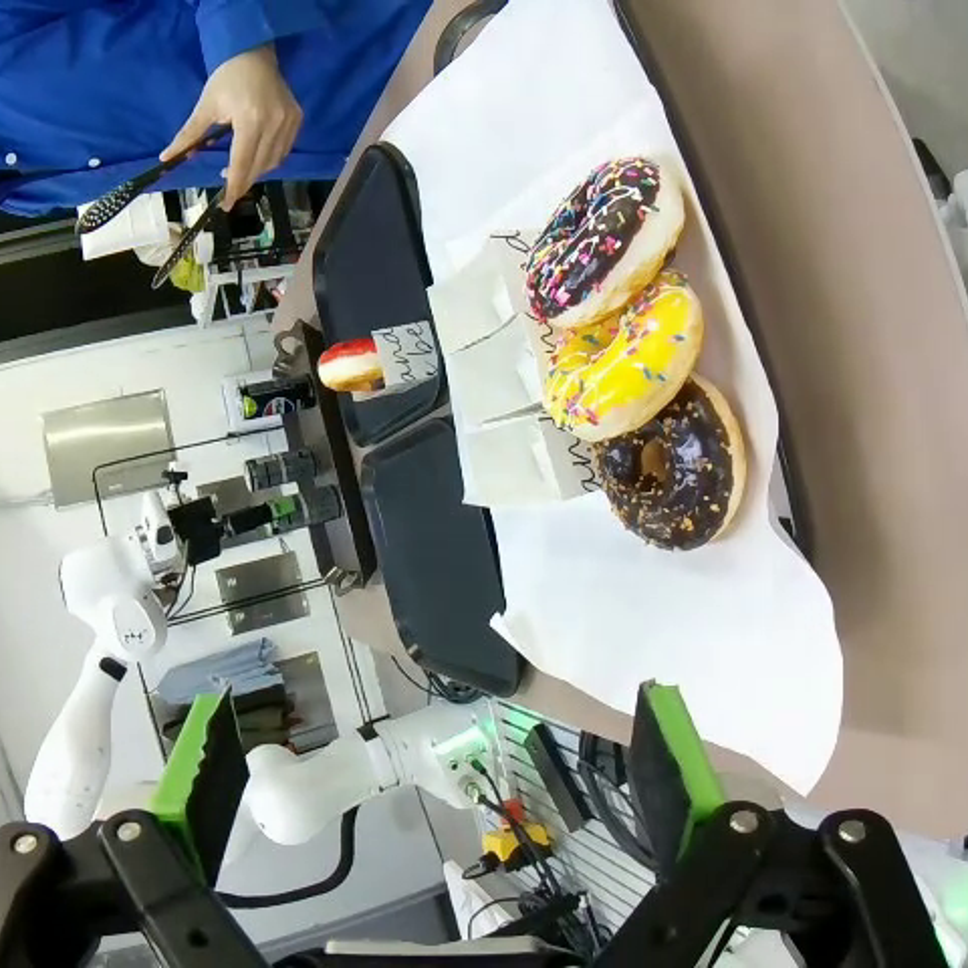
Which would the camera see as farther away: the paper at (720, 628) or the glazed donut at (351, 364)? the glazed donut
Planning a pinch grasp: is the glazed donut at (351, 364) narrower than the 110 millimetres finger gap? yes
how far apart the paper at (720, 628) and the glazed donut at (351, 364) about 40.4 centimetres
